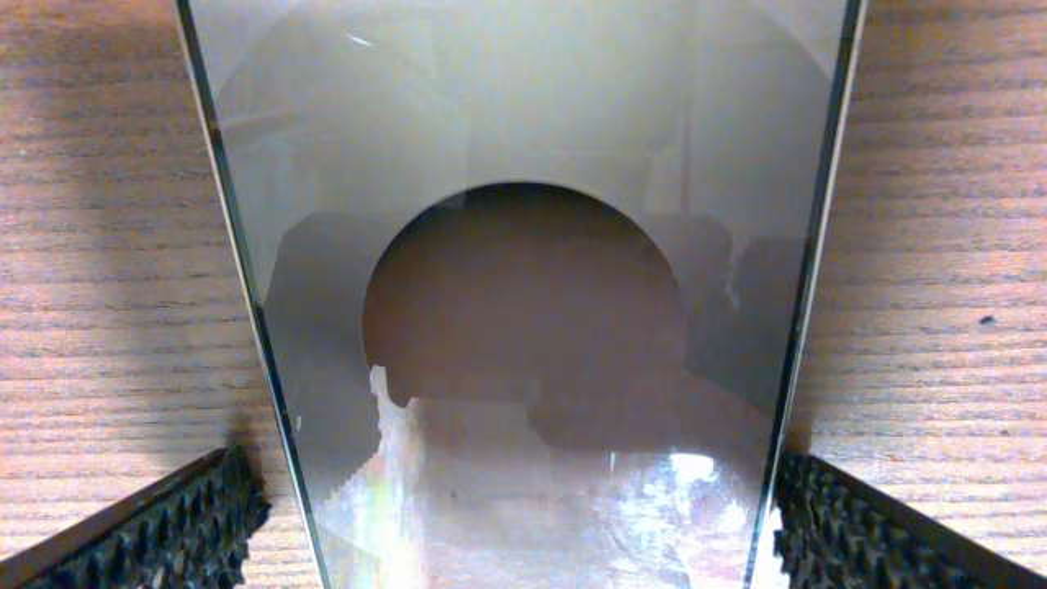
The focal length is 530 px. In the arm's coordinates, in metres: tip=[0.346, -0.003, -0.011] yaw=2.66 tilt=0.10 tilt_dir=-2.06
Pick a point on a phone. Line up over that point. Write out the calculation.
Phone: at (525, 174)
Going straight down, the gripper lands at: (521, 483)
Error right in the picture ≈ 0.000 m
Error up in the picture ≈ 0.055 m
Picture right, in the arm's axes = (cos(yaw), sin(yaw)) = (cos(2.66), sin(2.66)) = (-0.886, 0.463)
Picture up, in the arm's axes = (-sin(yaw), cos(yaw)) = (-0.463, -0.886)
Move = error right × picture right + error up × picture up = 0.000 × (-0.886, 0.463) + 0.055 × (-0.463, -0.886) = (-0.025, -0.049) m
Goal = tip + move = (0.346, -0.003) + (-0.025, -0.049) = (0.321, -0.052) m
Distance to move = √((-0.025)² + (-0.049)²) = 0.055 m
Lined up already (within 0.02 m)? 0.055 ≥ 0.02, so no
